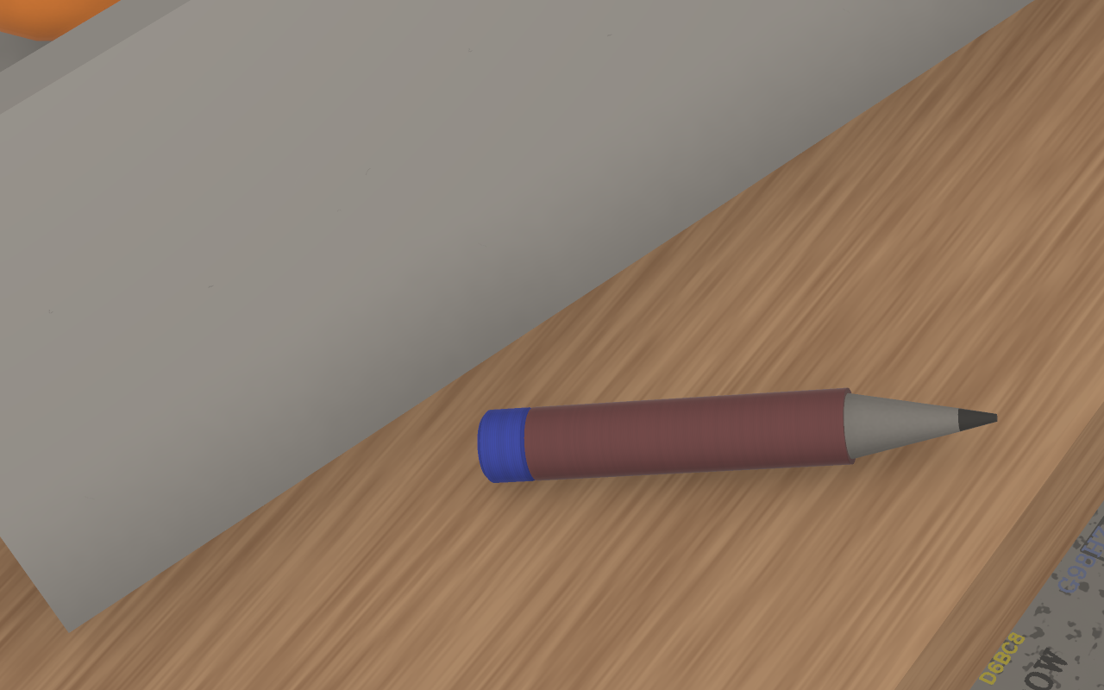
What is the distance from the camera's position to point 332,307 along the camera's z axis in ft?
1.60

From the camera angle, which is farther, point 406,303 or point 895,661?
point 406,303

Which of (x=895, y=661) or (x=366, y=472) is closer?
(x=895, y=661)

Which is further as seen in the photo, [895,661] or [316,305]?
[316,305]

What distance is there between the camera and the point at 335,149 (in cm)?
46.7

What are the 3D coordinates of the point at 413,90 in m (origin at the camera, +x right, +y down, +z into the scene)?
(-0.028, -0.051, 0.469)

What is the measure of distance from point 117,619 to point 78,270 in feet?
0.28

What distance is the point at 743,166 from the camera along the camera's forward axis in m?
0.53

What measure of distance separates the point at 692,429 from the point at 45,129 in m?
0.14

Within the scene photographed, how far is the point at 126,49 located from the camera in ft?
1.41

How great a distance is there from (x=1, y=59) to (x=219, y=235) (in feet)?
0.68

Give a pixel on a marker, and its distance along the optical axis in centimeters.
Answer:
(705, 434), 47.0 centimeters

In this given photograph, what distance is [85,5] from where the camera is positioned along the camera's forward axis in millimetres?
605

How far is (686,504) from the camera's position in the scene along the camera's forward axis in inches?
18.77

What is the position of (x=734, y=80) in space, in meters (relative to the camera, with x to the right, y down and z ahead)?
(0.040, -0.058, 0.514)

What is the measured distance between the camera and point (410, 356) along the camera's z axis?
1.665 ft

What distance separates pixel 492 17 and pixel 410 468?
0.10m

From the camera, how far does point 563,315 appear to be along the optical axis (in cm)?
52.3
